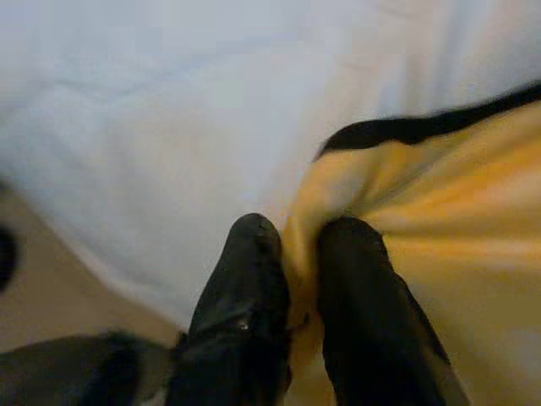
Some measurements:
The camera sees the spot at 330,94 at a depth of 9.8 cm.
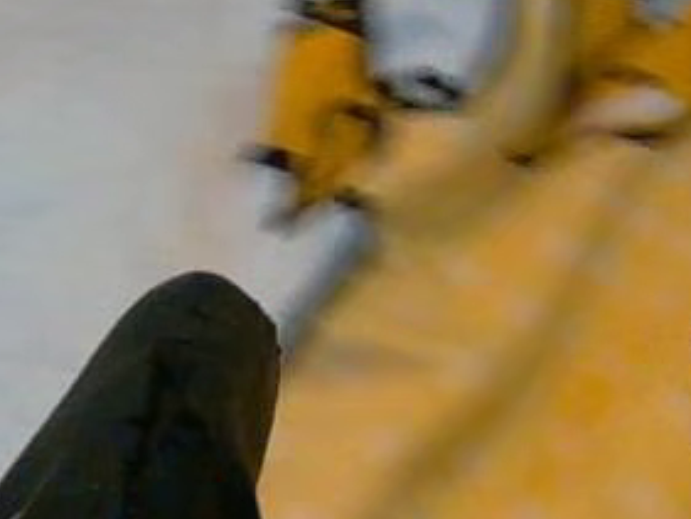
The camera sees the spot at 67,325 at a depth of 32.9 cm.
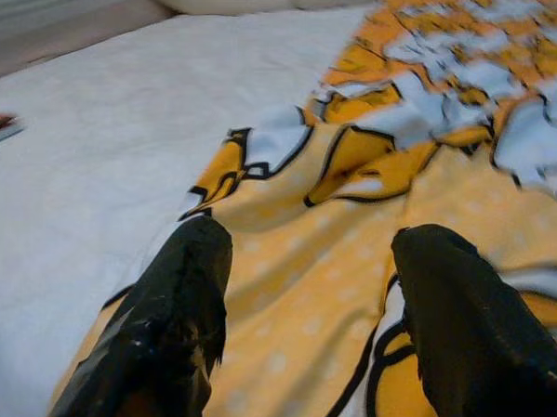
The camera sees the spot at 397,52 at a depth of 63.0 cm.
